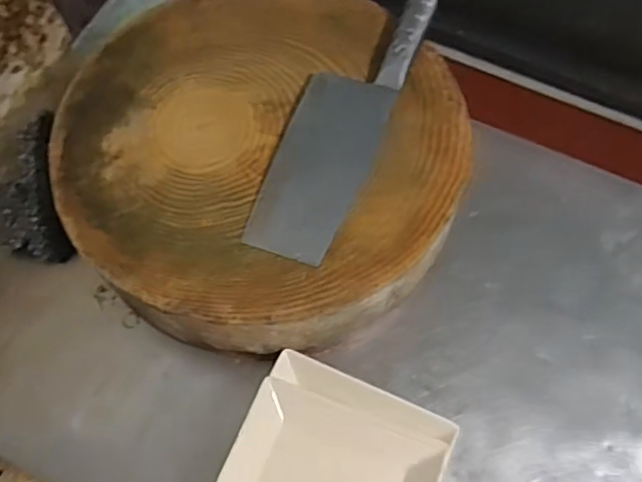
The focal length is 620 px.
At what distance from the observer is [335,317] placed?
1.856 ft

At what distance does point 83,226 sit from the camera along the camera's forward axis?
0.594 m

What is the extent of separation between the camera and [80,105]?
665 mm

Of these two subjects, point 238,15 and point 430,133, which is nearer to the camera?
point 430,133

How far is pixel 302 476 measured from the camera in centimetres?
56.1

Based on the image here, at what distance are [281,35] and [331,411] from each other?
1.350ft

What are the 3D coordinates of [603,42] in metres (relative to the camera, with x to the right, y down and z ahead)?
(0.761, -0.527, 1.742)

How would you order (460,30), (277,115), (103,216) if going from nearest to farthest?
(103,216)
(277,115)
(460,30)

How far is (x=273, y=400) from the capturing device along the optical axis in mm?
582

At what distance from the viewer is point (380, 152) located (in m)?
0.620

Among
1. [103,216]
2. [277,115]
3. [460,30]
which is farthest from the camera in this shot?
[460,30]

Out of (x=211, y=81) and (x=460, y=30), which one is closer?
(x=211, y=81)

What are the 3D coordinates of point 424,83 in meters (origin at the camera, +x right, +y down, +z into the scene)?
(0.106, -0.160, 0.659)

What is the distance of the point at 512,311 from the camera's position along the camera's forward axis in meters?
0.648

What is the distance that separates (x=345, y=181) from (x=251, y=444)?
266 mm

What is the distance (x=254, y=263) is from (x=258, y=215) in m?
0.048

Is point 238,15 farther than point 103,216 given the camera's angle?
Yes

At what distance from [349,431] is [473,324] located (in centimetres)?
17.8

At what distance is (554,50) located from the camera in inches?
72.52

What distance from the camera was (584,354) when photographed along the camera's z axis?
63.1cm

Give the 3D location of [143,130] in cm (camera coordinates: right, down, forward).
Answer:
(-18.5, -11.2, 65.2)

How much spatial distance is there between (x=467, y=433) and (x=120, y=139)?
46.2 centimetres

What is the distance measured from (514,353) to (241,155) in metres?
0.347
